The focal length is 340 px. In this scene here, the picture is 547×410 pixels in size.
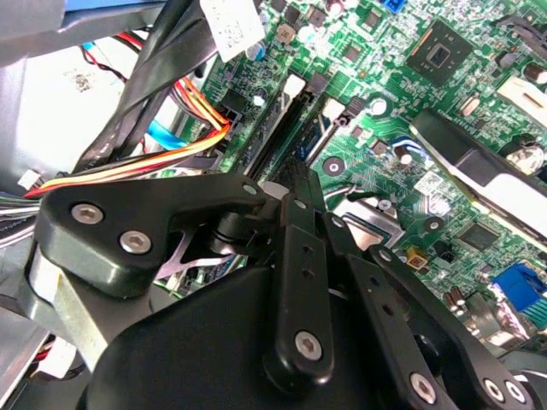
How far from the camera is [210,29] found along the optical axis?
0.09 meters

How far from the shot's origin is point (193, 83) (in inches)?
6.41

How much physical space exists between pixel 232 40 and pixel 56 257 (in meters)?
0.07

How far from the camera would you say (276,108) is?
14.8 cm

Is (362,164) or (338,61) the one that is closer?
(338,61)

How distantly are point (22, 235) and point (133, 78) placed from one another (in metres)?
0.10

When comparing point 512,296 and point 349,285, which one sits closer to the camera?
point 349,285

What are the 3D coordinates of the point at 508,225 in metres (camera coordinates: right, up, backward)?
(0.083, -0.008, -0.117)

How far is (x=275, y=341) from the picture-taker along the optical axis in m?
0.06

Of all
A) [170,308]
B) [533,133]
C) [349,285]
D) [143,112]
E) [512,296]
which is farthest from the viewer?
[512,296]

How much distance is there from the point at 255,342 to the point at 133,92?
7.8 cm

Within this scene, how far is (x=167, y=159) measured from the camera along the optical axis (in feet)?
0.45

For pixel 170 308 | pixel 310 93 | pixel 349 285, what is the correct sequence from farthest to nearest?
pixel 310 93 > pixel 349 285 > pixel 170 308

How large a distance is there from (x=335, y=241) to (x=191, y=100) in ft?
0.24

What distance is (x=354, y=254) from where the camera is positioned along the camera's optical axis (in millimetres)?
115

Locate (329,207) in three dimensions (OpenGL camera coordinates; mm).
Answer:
(33, -3, -197)

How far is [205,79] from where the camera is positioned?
0.16 metres

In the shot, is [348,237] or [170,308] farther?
[348,237]

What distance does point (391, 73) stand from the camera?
6.22 inches

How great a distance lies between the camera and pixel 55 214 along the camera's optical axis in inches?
2.77

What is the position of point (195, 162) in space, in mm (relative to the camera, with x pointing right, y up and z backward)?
(-34, 17, -149)

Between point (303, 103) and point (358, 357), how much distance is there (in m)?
0.11

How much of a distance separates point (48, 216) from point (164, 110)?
0.401ft
